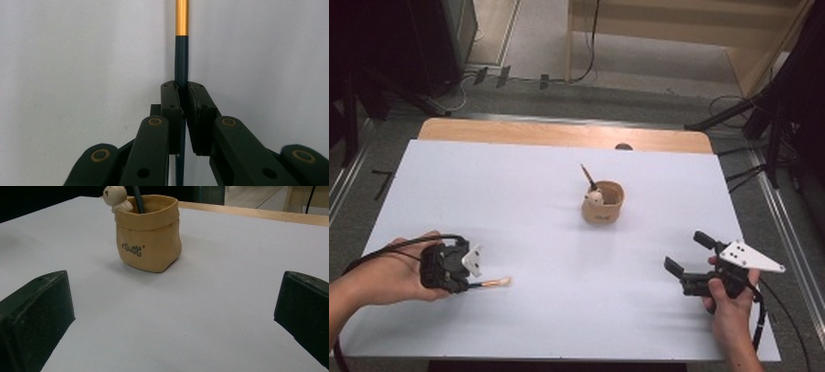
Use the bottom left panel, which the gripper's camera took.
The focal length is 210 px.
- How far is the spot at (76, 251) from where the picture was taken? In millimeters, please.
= 340
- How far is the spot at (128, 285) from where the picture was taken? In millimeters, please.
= 247
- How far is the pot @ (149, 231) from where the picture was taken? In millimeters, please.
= 228
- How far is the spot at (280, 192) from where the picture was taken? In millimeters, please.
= 2613
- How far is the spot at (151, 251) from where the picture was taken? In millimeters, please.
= 242
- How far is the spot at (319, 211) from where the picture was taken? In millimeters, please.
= 1267
